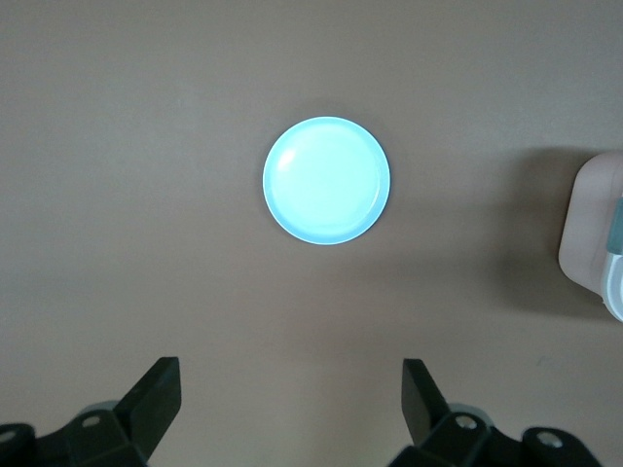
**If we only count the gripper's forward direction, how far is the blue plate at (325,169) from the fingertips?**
Close to 410 mm.

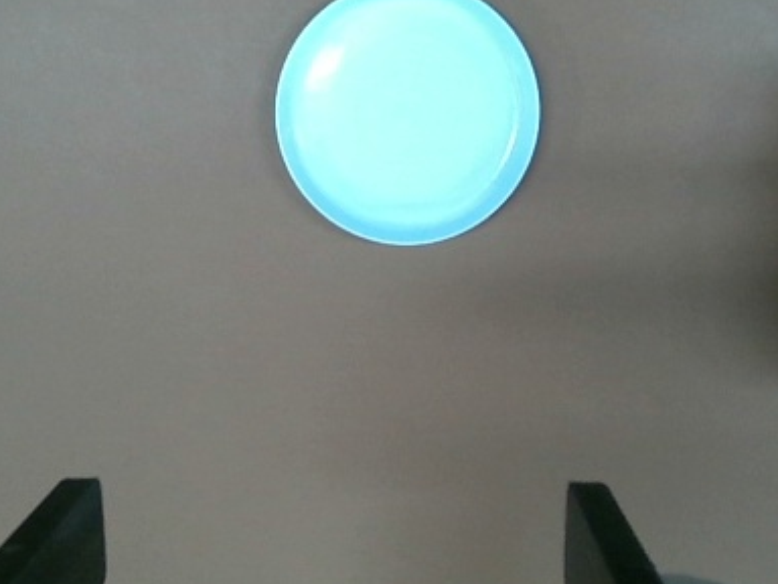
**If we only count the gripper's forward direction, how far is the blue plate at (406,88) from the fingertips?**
Close to 410 mm.

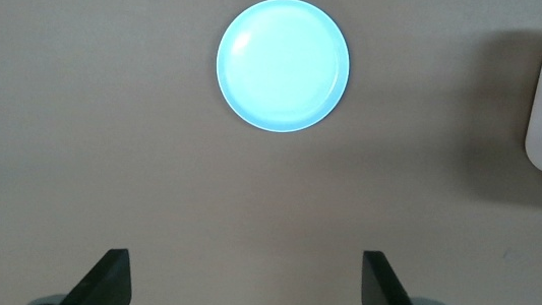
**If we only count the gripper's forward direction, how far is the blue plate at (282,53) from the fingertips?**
Close to 410 mm.

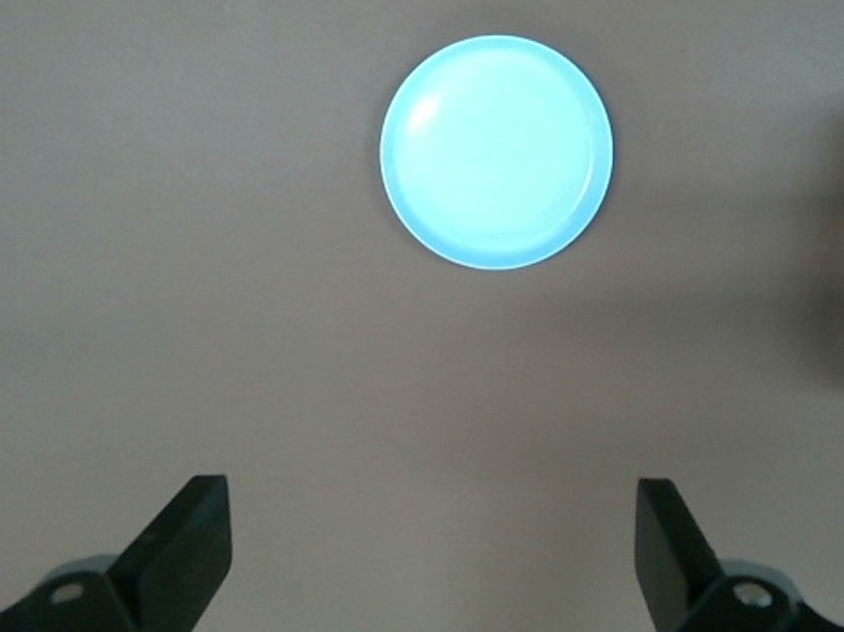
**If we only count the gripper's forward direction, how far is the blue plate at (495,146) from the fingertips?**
Close to 410 mm.

